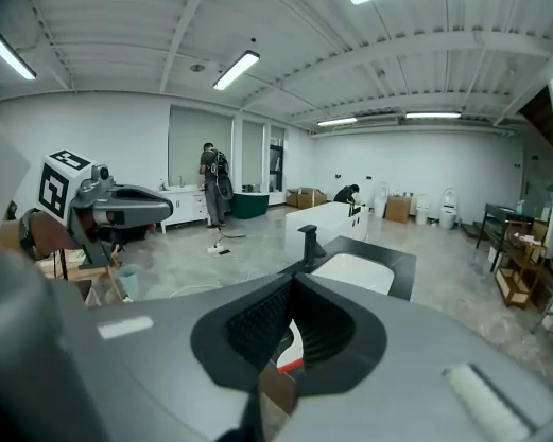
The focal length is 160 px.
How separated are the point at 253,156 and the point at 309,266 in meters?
4.470

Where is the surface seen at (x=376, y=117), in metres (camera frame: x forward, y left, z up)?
(3.127, -2.560, 2.646)

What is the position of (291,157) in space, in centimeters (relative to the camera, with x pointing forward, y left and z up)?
(530.7, -49.8, 222.7)

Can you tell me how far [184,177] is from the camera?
3.423 metres

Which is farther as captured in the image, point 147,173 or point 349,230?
point 147,173

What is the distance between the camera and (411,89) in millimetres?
1818

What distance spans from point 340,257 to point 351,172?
5.027m

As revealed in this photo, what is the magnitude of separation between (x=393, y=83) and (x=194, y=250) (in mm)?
4533

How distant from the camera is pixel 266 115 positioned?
4.023 meters

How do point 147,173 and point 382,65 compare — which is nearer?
point 382,65

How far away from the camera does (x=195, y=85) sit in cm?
247.2

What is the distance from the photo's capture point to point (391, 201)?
3710 millimetres

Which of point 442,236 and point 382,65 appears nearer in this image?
point 382,65

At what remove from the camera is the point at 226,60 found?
5.845 feet

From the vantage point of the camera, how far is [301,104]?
349.8 cm

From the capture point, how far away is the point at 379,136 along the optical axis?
3.890 metres

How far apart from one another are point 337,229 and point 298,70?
8.877ft
